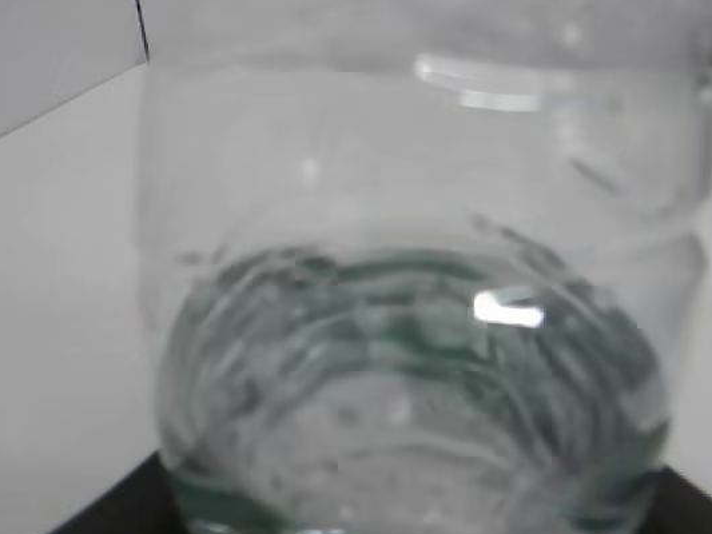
Pixel x=104, y=309 vs pixel x=84, y=70: is the first one nearer the camera? Reply YES or NO. Answer: YES
Pixel x=31, y=409 vs pixel x=116, y=208: is the first one nearer the camera? Reply YES or NO. Answer: YES
Pixel x=683, y=283 vs pixel x=108, y=119: is the first one nearer the camera? Reply YES or NO. Answer: YES
How far apart, point to point, are pixel x=683, y=283 and pixel x=31, y=409 (centimetres)? Answer: 26.8
Depth estimate for pixel x=111, y=160, please. (Unit: centimetres) Answer: 43.5
Between pixel x=104, y=309 and pixel x=84, y=70, how far is it (centimetres)? Answer: 33.4
How much distance lies between pixel x=108, y=119 and pixel x=116, y=208, point to point (centimetres)? Answer: 15.8
